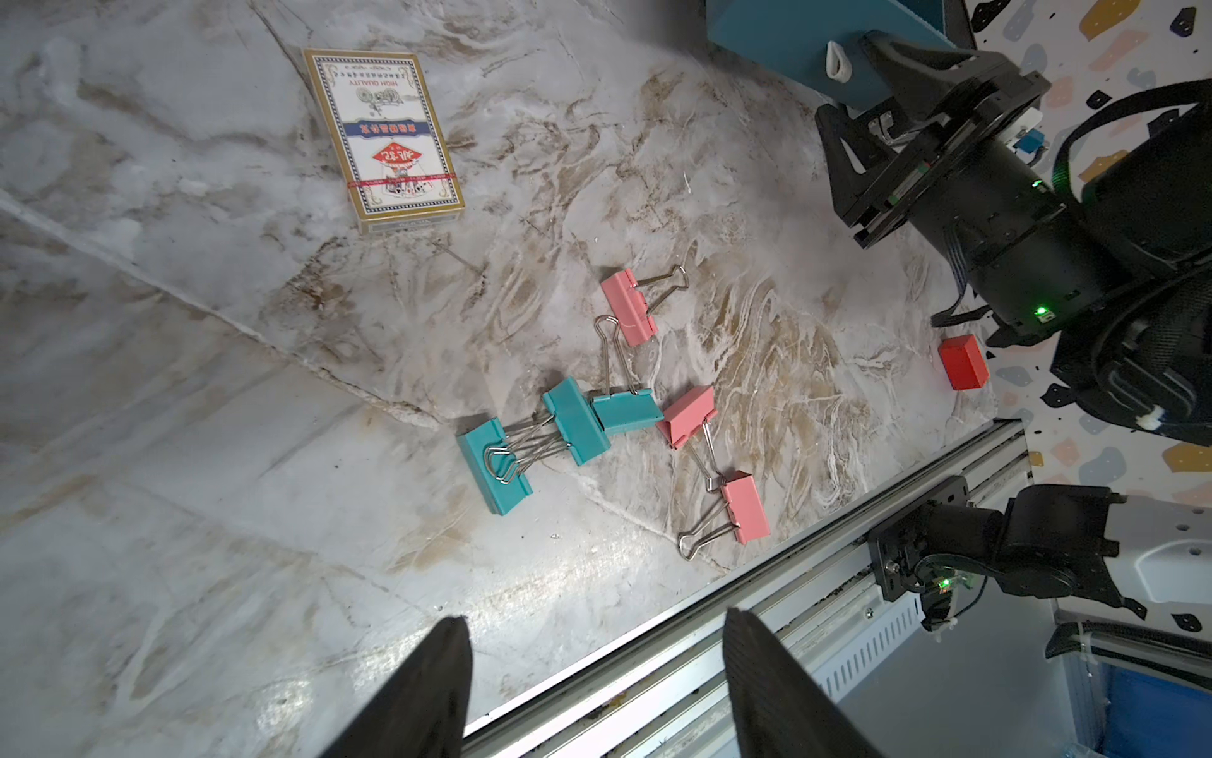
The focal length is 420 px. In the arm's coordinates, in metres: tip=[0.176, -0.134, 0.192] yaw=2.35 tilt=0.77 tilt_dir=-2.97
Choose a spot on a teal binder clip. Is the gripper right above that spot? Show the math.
Teal binder clip: pixel (578, 424)
Where the gripper would land: (451, 526)
Offset right in the image ≈ 0.073 m
Offset up in the image ≈ 0.057 m
Image right, in the arm's axes = (cos(yaw), sin(yaw)) = (cos(2.35), sin(2.35)) = (-0.703, 0.711)
Image up, in the arm's axes = (-sin(yaw), cos(yaw)) = (-0.711, -0.703)
Move = offset right · image right + offset up · image up = 0.073 · (-0.703, 0.711) + 0.057 · (-0.711, -0.703) = (-0.092, 0.012) m
Goal = tip + move = (0.176, -0.134) + (-0.092, 0.012) = (0.084, -0.122) m
Length of the move = √((-0.092)² + 0.012²) = 0.093 m
Lined up (within 0.02 m)? 0.093 ≥ 0.02, so no
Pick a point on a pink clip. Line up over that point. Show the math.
Pink clip: pixel (692, 412)
Where the gripper would land: (451, 526)
Offset right in the image ≈ 0.171 m
Offset up in the image ≈ 0.069 m
Image right, in the arm's axes = (cos(yaw), sin(yaw)) = (cos(2.35), sin(2.35)) = (-0.703, 0.711)
Image up, in the arm's axes = (-sin(yaw), cos(yaw)) = (-0.711, -0.703)
Move = offset right · image right + offset up · image up = 0.171 · (-0.703, 0.711) + 0.069 · (-0.711, -0.703) = (-0.169, 0.073) m
Goal = tip + move = (0.176, -0.134) + (-0.169, 0.073) = (0.007, -0.061) m
Length of the move = √((-0.169)² + 0.073²) = 0.184 m
Lined up before moving (within 0.02 m)? 0.184 ≥ 0.02, so no
